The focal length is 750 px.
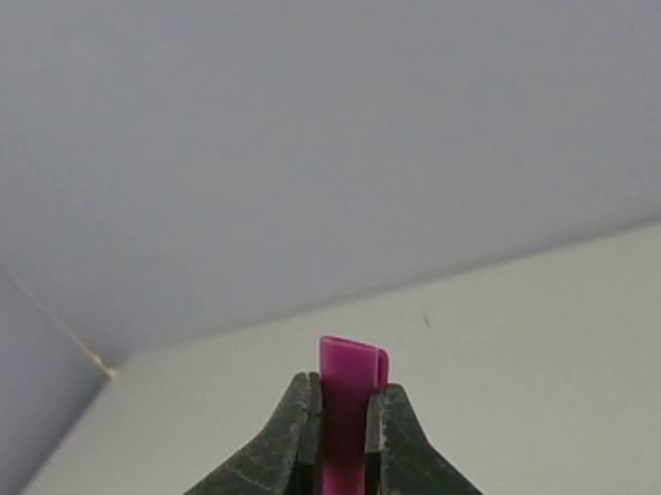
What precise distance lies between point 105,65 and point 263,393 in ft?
1.085

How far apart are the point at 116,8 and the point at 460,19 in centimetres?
29.6

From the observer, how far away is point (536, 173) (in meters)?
0.615

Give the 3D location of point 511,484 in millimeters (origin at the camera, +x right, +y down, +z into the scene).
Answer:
(115, 151, 457)

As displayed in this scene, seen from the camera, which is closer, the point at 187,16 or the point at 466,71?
the point at 466,71

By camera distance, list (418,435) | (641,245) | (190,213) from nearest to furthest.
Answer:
1. (418,435)
2. (641,245)
3. (190,213)

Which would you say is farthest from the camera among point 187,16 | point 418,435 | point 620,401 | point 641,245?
point 187,16

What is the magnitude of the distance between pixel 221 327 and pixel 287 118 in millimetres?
307

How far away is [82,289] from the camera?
925 millimetres

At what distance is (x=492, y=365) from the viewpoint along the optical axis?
1.851ft

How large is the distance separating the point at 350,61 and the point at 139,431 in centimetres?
44.9

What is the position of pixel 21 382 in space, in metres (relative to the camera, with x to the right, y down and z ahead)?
(-0.380, 0.168, 0.938)

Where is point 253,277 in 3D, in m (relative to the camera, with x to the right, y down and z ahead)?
(-0.081, 0.034, 0.808)

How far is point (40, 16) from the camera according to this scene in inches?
27.33

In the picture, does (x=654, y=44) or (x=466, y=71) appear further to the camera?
(x=466, y=71)

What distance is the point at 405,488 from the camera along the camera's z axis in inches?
3.45

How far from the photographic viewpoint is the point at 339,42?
60.7 cm

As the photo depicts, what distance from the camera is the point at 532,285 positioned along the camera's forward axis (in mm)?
621

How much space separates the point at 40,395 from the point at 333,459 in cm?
90.1

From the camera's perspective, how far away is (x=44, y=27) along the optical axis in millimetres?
702

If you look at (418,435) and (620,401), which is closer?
(418,435)

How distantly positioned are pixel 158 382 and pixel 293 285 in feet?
0.693

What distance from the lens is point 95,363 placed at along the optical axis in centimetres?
102.3
